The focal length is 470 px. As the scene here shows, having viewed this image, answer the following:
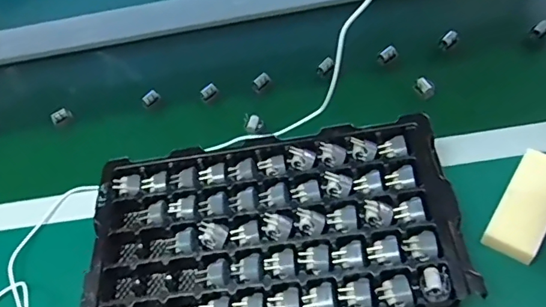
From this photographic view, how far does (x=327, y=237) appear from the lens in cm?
44.7

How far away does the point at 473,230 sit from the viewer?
496 millimetres

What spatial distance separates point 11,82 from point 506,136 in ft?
4.342

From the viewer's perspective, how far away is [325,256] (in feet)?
1.441

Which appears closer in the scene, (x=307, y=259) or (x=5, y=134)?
(x=307, y=259)

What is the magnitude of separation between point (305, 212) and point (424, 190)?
11.9 cm

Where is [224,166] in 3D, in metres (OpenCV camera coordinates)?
(-0.052, 0.014, 0.511)

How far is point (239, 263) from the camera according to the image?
45.5 centimetres

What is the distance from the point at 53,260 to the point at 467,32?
0.810 meters

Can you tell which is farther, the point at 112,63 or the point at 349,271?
the point at 112,63

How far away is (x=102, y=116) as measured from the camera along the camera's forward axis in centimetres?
149.8

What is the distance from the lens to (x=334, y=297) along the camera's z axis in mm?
418

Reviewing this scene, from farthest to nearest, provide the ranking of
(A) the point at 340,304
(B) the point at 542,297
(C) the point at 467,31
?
(C) the point at 467,31
(B) the point at 542,297
(A) the point at 340,304

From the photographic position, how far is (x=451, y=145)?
0.624m

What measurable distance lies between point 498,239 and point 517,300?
6.2cm

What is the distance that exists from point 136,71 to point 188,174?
0.988m

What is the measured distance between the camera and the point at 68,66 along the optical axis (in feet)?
4.581

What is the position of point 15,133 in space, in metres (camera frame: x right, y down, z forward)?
(-0.780, -0.062, 1.434)

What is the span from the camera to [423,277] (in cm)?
42.0

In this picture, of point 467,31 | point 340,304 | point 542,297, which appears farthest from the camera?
point 467,31

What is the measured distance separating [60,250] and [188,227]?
200 mm

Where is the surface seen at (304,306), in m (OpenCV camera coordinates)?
(0.028, 0.138, 0.424)

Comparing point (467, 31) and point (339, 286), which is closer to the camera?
point (339, 286)
